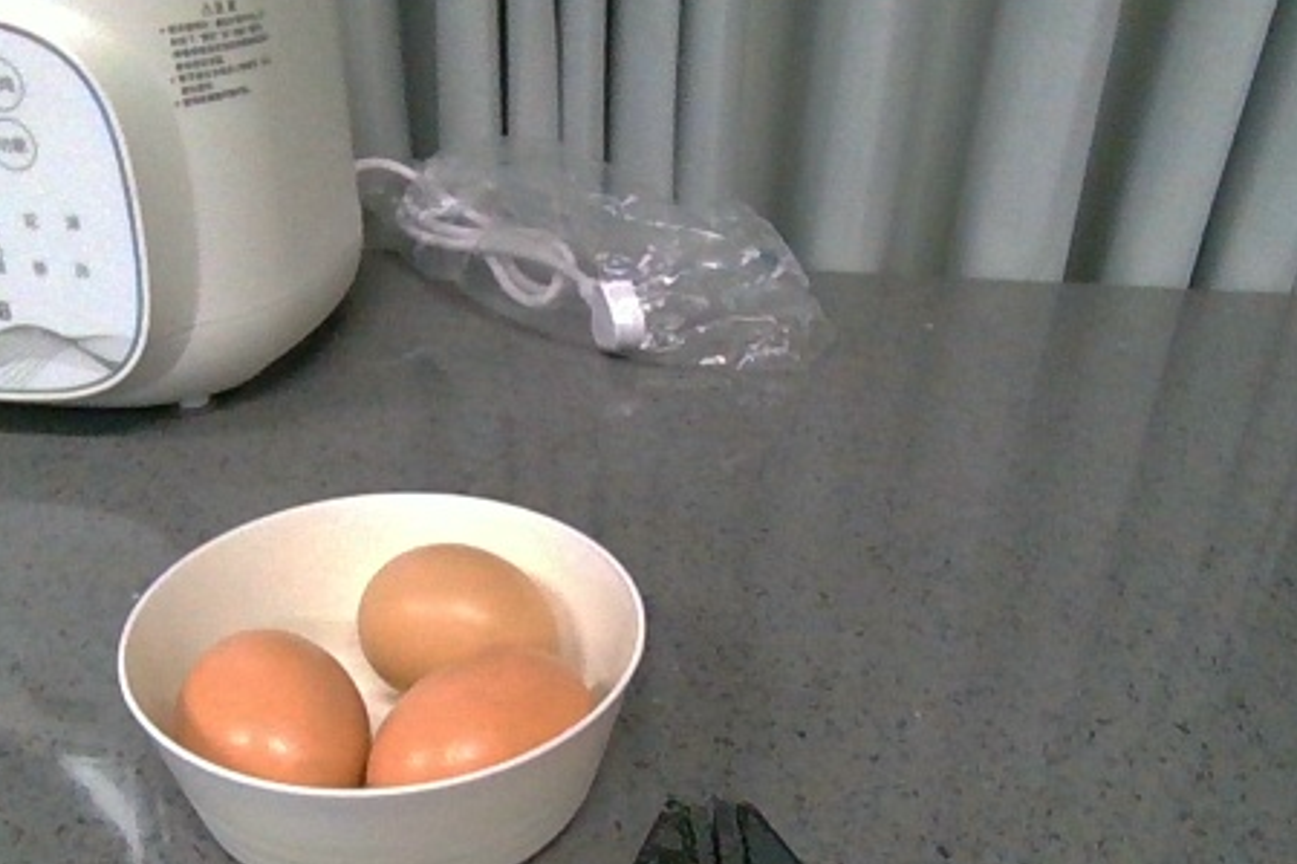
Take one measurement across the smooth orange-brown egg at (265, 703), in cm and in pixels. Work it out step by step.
Actual size ≈ 4.0 cm
Endpoints: (183, 689), (366, 720)
Size in pixels = √((366 - 183)² + (720 - 689)²) = 186 px
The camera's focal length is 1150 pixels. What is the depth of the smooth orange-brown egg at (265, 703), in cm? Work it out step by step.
Distance = focal length · actual size / size in pixels = 1150 · 4.0 / 186 = 24.7 cm
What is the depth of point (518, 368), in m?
0.521
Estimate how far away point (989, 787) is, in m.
0.291
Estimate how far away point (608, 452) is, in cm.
45.1
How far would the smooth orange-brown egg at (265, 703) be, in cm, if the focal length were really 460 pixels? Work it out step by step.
Distance = focal length · actual size / size in pixels = 460 · 4.0 / 186 = 9.9 cm
